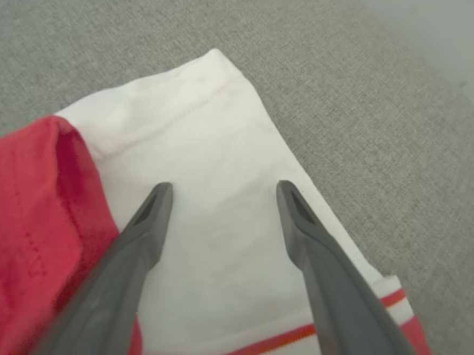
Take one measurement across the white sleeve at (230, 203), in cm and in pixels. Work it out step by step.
Actual span: about 12.0 cm
Edge pixels: (181, 65), (278, 335)
Span in the image = sqrt((278 - 181)^2 + (335 - 65)^2) = 287 px
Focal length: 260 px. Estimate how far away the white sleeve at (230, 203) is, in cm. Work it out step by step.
Depth = focal length * actual span / span in the image = 260 * 12.0 / 287 = 10.9 cm
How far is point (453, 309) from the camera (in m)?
0.099
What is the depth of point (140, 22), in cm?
12.8
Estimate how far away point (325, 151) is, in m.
0.116
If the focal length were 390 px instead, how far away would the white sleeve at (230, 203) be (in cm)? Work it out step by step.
Depth = focal length * actual span / span in the image = 390 * 12.0 / 287 = 16.3 cm
